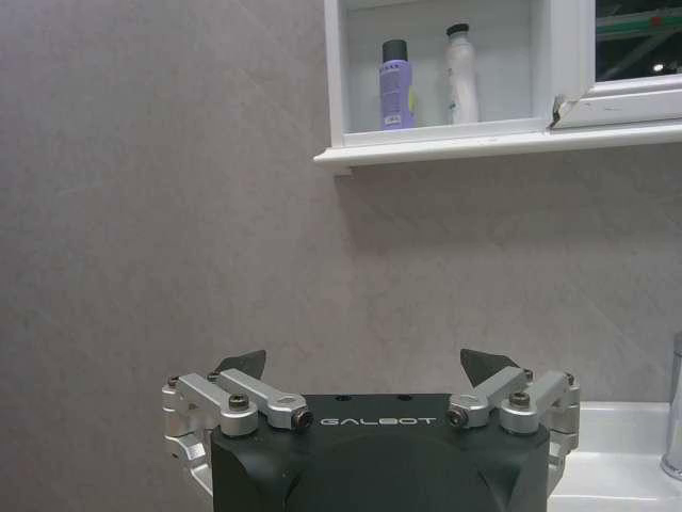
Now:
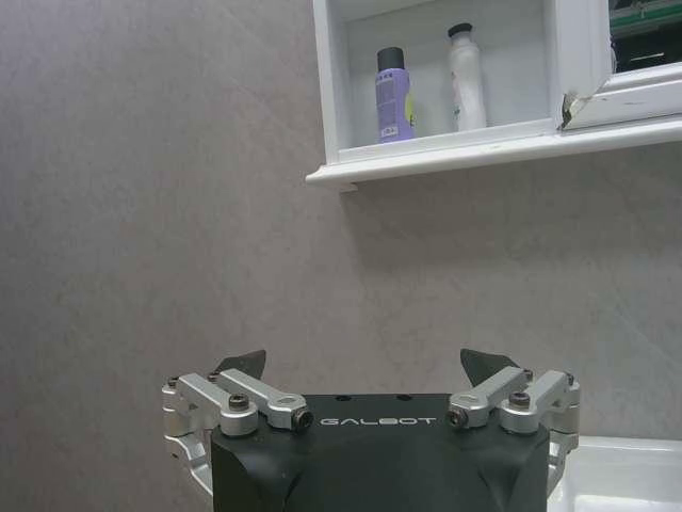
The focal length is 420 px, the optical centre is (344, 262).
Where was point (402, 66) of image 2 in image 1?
[405, 59]
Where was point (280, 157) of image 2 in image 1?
[275, 138]
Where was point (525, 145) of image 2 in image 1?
[520, 140]
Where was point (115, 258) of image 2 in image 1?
[88, 235]
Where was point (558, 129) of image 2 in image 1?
[548, 128]
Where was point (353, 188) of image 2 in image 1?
[348, 172]
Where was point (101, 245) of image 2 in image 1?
[72, 221]
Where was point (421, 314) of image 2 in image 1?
[408, 294]
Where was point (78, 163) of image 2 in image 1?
[46, 132]
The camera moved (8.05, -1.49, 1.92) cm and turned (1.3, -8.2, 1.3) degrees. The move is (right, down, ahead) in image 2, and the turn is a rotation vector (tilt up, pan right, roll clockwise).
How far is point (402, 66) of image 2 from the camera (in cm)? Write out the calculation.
Match in image 1: (405, 59)
Lens distortion: small
With the camera's turn undone = (405, 59) rotated by (-1.3, 8.2, -1.3) degrees = (462, 63)
Shift in x = 462 - 402 = 60 px
Pixels from centre = 462 - 344 = 118 px
Depth = (focal length · move right - pixels from centre · move ahead) / shift = (420 · 8.05 - 118 · 1.92) / 60 = (3381 - 226.56) / 60 = 3154.44 / 60 = 52.6 cm
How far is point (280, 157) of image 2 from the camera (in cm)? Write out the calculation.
Match in image 1: (275, 138)
Lens distortion: small
With the camera's turn undone = (275, 138) rotated by (-1.3, 8.2, -1.3) degrees = (333, 151)
Shift in x = 333 - 280 = 53 px
Pixels from centre = 333 - 344 = -11 px
Depth = (focal length · move right - pixels from centre · move ahead) / shift = (420 · 8.05 - (-11) · 1.92) / 53 = (3381 - (-21.12)) / 53 = 3402.12 / 53 = 64.2 cm
